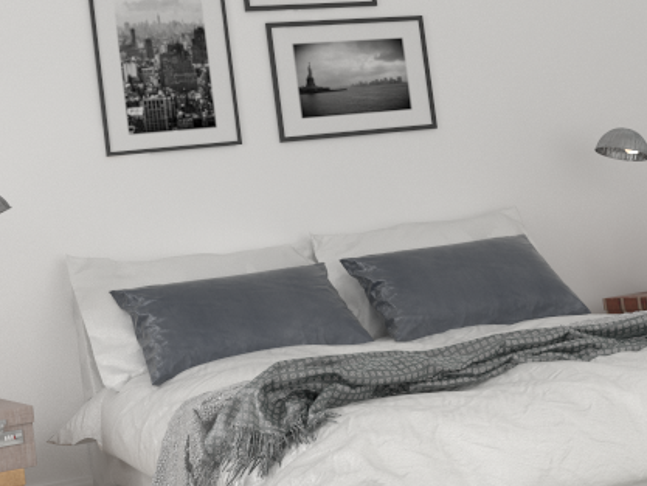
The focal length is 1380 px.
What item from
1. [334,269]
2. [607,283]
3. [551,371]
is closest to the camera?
[551,371]

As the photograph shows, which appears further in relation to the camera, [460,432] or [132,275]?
[132,275]

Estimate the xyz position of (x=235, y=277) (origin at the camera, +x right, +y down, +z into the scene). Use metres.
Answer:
(-0.31, 0.12, 4.93)

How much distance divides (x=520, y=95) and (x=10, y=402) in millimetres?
2630

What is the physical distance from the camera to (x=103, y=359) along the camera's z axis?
4.73 m

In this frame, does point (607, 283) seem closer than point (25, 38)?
No

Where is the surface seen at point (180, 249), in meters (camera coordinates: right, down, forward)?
(-0.55, 0.02, 5.32)

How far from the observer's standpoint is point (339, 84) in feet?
18.5

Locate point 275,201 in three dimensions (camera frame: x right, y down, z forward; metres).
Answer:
(-0.19, -0.17, 5.49)

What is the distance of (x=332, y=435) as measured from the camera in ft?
10.4

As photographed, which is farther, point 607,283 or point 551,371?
point 607,283

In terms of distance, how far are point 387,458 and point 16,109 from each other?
2.57 m

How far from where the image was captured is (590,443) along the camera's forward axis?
3232mm

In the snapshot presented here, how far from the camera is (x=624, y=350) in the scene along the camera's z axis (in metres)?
3.81

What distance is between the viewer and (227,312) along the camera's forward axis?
472cm

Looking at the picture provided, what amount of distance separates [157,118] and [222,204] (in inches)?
16.5

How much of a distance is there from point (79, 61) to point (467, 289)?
5.54 feet

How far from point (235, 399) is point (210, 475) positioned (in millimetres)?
200

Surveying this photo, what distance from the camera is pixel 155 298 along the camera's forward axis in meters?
4.76

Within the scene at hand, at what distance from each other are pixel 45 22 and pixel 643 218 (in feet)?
9.20

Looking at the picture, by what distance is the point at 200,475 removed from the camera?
355 cm

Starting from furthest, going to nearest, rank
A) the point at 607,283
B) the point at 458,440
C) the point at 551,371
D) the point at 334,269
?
1. the point at 607,283
2. the point at 334,269
3. the point at 551,371
4. the point at 458,440

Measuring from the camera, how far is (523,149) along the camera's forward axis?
235 inches
